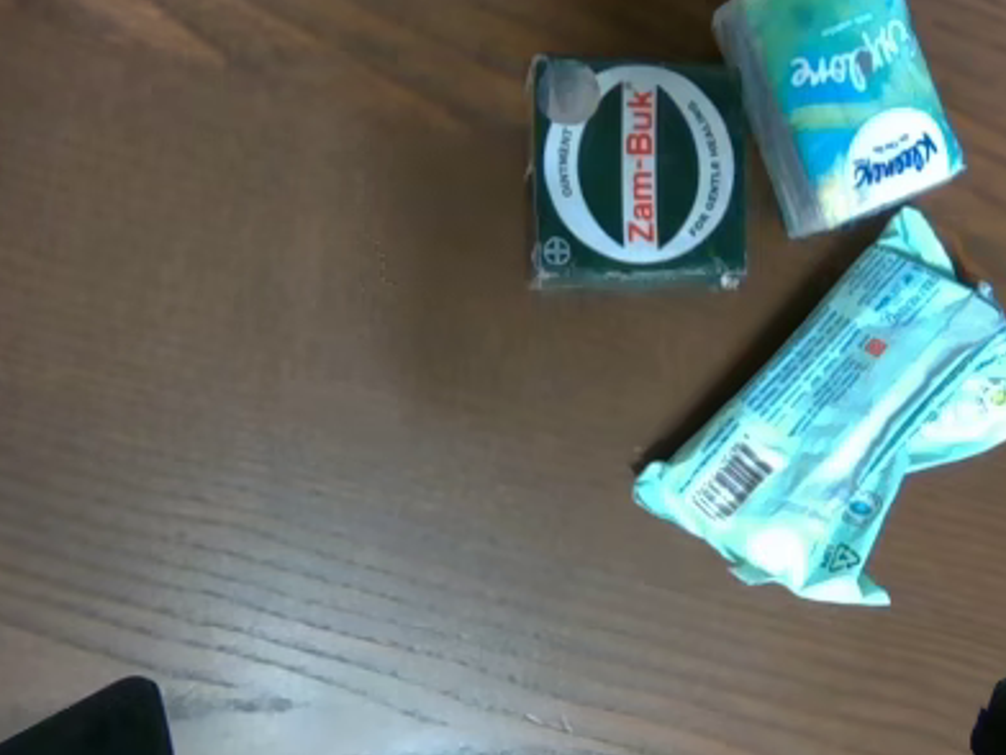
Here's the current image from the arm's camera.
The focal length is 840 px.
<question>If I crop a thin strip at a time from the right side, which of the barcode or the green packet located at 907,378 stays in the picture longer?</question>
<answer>the barcode</answer>
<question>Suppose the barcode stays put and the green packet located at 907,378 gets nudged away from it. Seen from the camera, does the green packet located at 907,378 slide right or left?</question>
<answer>right</answer>
